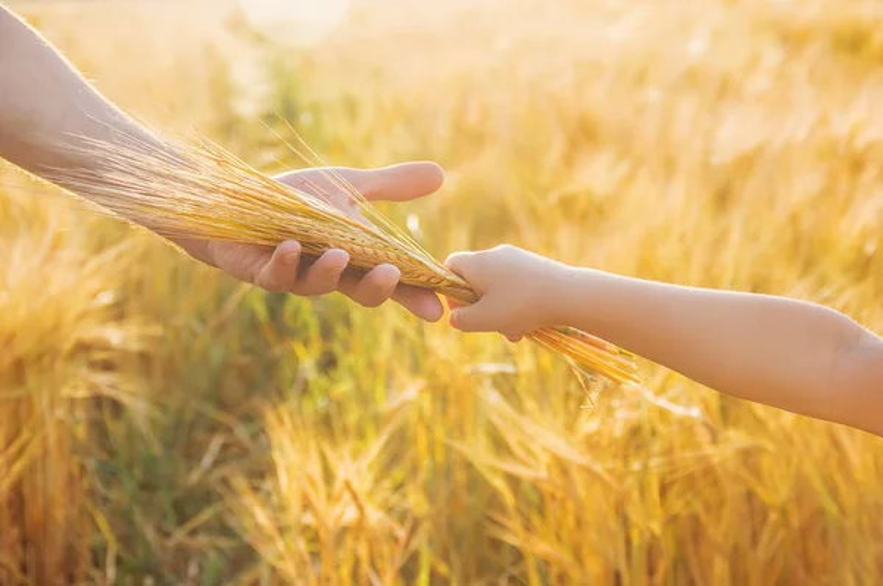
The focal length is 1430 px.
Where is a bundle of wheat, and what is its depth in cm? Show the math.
Position in the image: (278, 217)
Opposite edges: (75, 146), (632, 358)
Apparent span = √((632 - 75)² + (358 - 146)²) = 596 px
True span ≈ 39.0 cm
Depth = focal length × true span / apparent span = 1430 × 39.0 / 596 = 93.6 cm
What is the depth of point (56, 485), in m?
1.251
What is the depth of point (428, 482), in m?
1.232
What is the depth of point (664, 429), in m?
1.147
